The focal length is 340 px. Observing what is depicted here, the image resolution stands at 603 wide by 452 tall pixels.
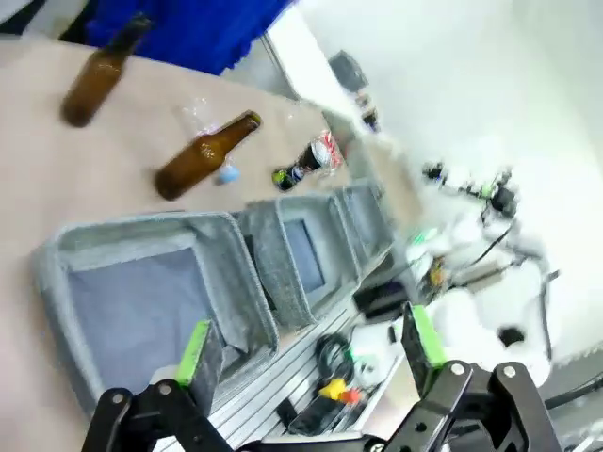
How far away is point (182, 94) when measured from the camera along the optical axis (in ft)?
1.98

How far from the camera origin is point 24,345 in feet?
0.81

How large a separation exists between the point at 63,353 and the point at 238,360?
258mm

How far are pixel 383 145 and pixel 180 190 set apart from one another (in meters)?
1.98

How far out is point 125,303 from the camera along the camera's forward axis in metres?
0.36

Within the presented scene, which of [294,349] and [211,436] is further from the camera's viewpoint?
[294,349]

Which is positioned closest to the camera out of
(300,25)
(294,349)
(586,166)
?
(294,349)

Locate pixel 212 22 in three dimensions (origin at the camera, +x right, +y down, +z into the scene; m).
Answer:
(-0.188, -0.447, 0.616)

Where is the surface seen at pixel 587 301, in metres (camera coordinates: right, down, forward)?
(2.927, 0.717, 2.539)

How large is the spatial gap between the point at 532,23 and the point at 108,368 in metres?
3.59

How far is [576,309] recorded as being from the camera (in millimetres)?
2611

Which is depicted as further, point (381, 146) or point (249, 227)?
point (381, 146)

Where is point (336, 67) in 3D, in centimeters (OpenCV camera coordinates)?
(23.1, -104.9, 200.0)

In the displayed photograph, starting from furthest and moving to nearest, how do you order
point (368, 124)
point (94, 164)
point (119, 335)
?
point (368, 124), point (94, 164), point (119, 335)

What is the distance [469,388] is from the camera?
8.7 cm

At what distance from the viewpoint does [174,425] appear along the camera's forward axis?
7.8 cm

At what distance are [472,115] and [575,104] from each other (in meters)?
1.07

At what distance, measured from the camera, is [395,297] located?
2281mm

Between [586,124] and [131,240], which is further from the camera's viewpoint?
[586,124]

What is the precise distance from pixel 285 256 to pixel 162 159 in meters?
0.25

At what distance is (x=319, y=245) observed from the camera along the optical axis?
77.4 centimetres

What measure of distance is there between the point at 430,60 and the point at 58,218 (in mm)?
3514

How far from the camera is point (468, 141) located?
9.703 feet
